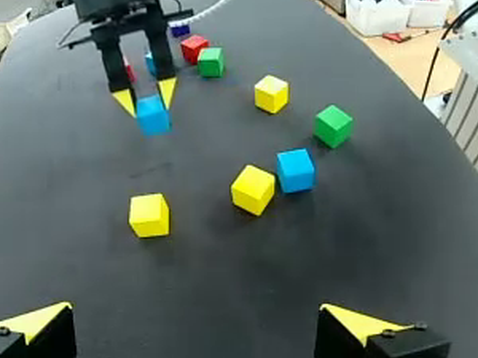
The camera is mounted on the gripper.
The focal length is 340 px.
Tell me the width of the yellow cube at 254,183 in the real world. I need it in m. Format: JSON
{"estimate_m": 0.04}
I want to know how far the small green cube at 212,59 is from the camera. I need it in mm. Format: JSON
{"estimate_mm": 435}
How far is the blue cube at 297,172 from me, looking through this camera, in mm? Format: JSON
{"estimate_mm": 305}
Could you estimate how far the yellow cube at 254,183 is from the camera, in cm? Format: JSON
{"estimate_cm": 31}
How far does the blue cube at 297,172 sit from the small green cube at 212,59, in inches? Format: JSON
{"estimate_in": 9}
